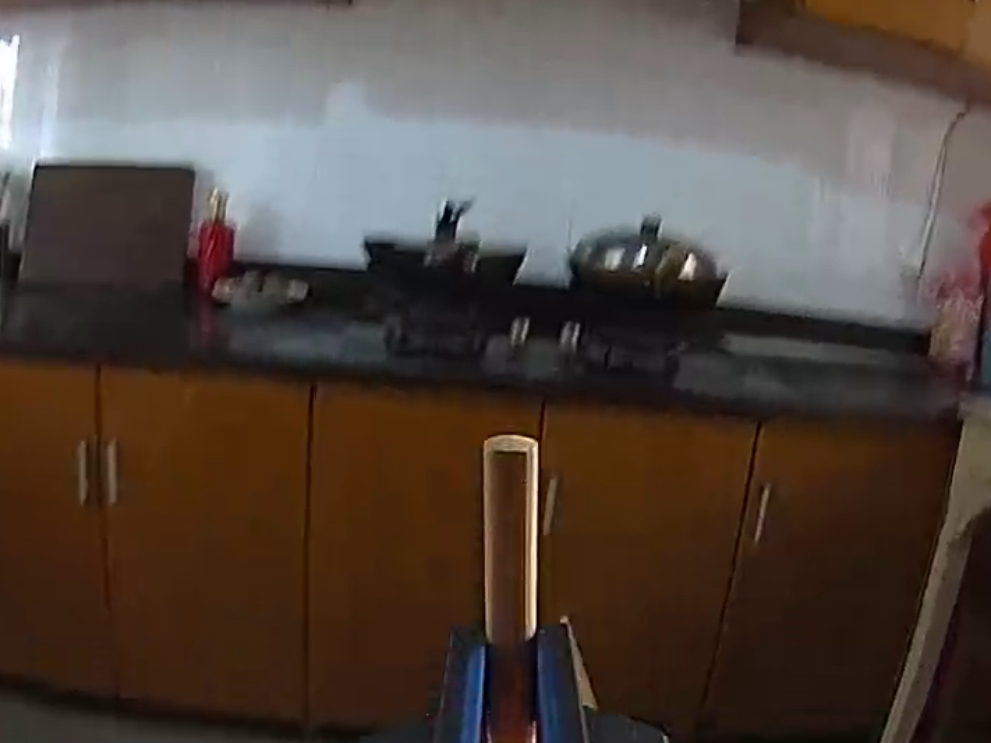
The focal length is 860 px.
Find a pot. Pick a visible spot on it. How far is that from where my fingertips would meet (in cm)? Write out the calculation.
Where the fingertips would meet: pixel (511, 661), depth ≈ 13.1 cm
Pot: pixel (643, 264), depth ≈ 154.4 cm
Forward = object depth - fingertip depth = 154.4 - 13.1 = 141.3 cm
Right of the fingertips ≈ 23.8 cm
Down from the fingertips ≈ -35.2 cm
Total distance = √(forward² + right² + down²) = √(141.3² + 23.8² + (-35.2)²) = 147.6 cm
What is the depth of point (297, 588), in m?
1.458
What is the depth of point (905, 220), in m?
1.924
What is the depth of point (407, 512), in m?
1.433
